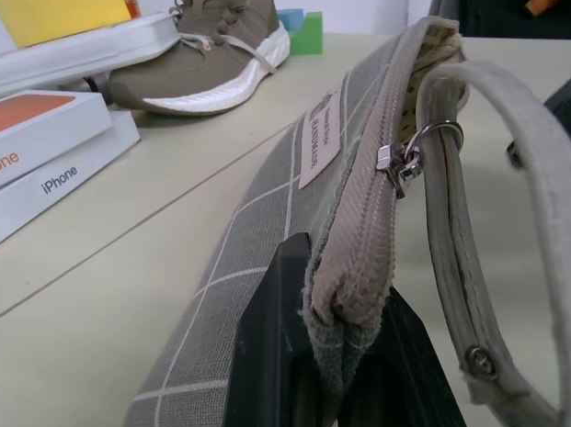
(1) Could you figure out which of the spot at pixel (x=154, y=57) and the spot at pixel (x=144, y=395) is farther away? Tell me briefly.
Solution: Probably the spot at pixel (x=154, y=57).
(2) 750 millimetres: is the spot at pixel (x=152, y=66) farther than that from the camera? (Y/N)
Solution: N.
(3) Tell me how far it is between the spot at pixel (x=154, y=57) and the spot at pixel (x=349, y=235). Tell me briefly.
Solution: Roughly 317 millimetres in a straight line.
